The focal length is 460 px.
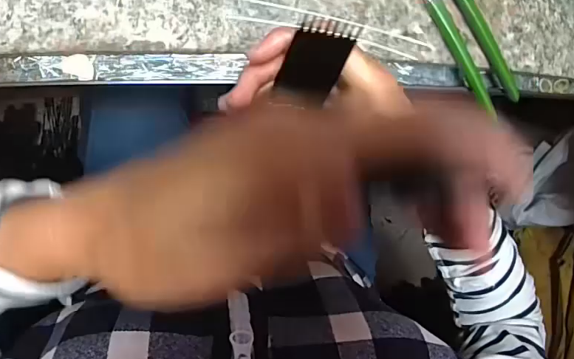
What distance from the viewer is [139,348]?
20.2cm

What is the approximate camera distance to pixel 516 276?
0.331 m

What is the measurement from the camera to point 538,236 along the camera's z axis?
1.081 metres

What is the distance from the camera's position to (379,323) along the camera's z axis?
9.31 inches

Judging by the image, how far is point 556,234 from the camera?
3.488 ft
